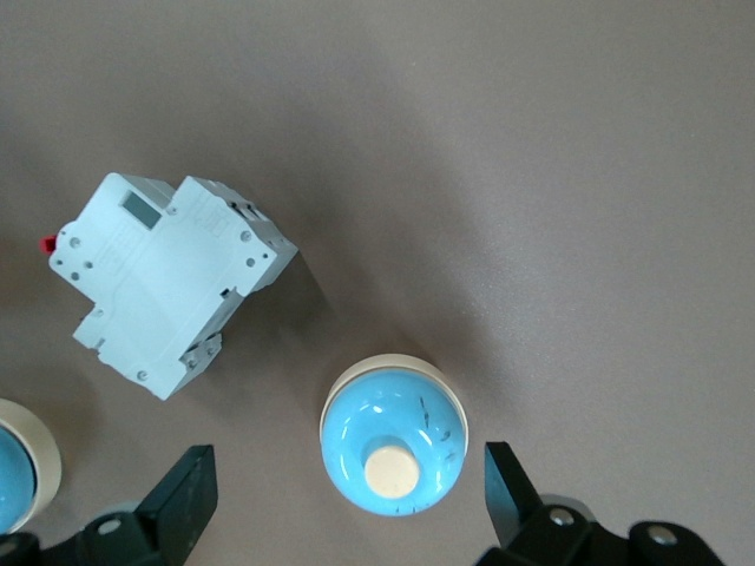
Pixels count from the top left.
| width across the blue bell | 5.7 centimeters. |
